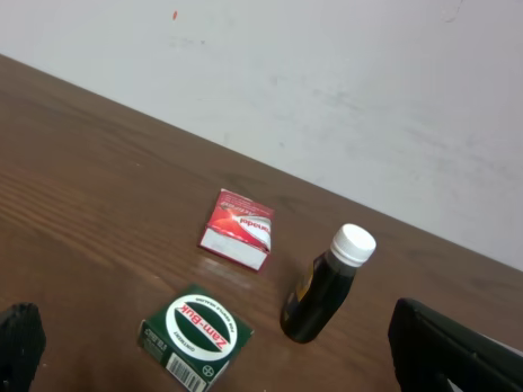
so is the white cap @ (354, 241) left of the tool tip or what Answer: no
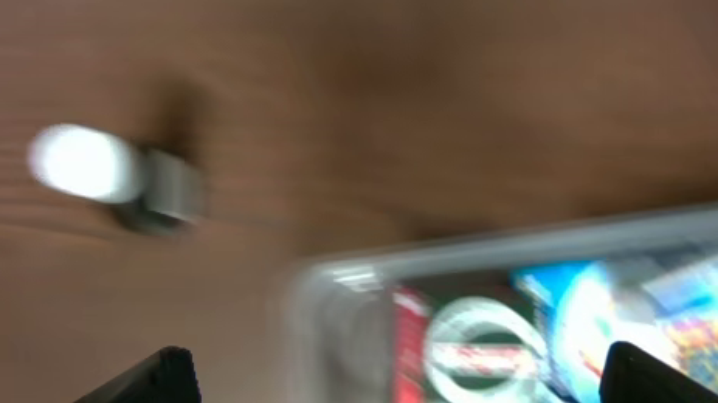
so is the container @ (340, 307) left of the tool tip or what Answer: yes
